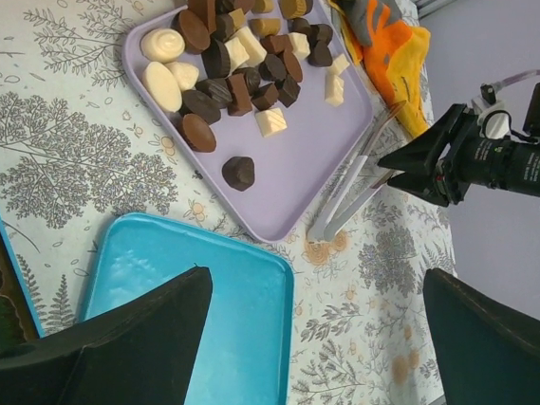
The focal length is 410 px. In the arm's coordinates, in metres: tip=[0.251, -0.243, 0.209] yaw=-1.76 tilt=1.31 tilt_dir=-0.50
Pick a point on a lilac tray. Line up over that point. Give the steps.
Lilac tray: pixel (297, 156)
Going straight down, the gripper lands at: (98, 307)
Offset right in the picture ≈ 0.181 m
Offset up in the picture ≈ 0.179 m
Picture right, in the arm's axes = (cos(yaw), sin(yaw)) = (cos(-1.76), sin(-1.76)) = (-0.188, -0.982)
Picture up, in the arm's axes = (-sin(yaw), cos(yaw)) = (0.982, -0.188)
Move = offset right · picture right + offset up · picture up = 0.181 · (-0.188, -0.982) + 0.179 · (0.982, -0.188) = (0.142, -0.211) m
Goal = tip + move = (0.251, -0.243) + (0.142, -0.211) = (0.393, -0.454) m
Length of the move = √(0.142² + (-0.211)²) = 0.254 m
Lined up already (within 0.02 m)? 0.254 ≥ 0.02, so no
